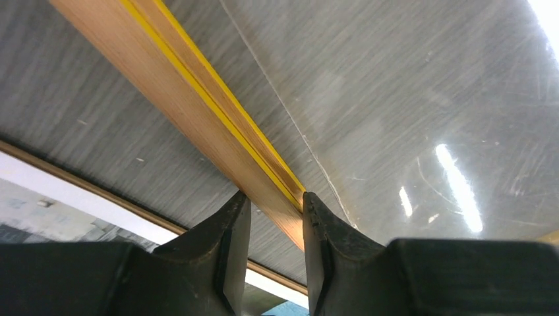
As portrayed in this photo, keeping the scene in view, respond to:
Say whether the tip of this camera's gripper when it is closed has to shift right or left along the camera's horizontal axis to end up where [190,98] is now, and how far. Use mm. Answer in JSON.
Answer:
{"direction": "left", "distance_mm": 28}

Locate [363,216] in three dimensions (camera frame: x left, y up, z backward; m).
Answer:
(-0.056, -0.038, -0.190)

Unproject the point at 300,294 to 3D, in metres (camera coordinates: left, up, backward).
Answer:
(-0.018, -0.111, -0.234)

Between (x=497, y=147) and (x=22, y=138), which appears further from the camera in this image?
(x=497, y=147)

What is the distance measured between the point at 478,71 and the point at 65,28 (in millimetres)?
171

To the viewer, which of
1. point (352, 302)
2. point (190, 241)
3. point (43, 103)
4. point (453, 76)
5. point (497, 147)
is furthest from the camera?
point (497, 147)

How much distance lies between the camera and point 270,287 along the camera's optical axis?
0.713 feet

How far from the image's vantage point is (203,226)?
3.70 inches

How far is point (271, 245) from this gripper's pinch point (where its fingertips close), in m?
0.058

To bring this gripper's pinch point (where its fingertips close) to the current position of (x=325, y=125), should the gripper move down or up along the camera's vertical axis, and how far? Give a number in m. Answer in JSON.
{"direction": "up", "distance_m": 0.034}

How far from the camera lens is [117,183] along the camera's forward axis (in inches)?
5.37

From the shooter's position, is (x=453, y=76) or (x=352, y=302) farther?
(x=453, y=76)

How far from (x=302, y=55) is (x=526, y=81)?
120mm

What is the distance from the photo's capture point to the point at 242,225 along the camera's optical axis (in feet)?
0.377

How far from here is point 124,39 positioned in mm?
84

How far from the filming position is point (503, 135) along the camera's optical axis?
166mm

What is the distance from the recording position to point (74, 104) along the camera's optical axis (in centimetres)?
10.9

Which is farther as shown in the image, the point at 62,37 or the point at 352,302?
the point at 62,37

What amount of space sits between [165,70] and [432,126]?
0.133 m

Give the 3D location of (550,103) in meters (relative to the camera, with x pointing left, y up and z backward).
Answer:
(-0.150, 0.031, -0.156)

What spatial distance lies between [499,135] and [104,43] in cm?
19.9

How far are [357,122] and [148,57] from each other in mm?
96

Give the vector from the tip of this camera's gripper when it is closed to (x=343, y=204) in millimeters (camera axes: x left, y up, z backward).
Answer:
(-43, -10, -29)

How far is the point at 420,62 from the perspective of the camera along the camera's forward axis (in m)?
0.126

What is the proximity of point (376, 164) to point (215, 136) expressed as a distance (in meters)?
0.096

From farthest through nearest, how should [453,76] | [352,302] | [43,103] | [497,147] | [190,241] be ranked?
[497,147], [453,76], [43,103], [190,241], [352,302]

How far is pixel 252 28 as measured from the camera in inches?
4.10
